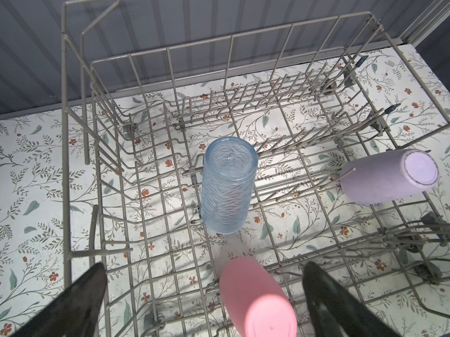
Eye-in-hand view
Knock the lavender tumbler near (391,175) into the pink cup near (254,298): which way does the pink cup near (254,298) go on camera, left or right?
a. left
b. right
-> a.
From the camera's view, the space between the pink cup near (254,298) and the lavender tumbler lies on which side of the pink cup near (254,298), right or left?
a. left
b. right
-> b.
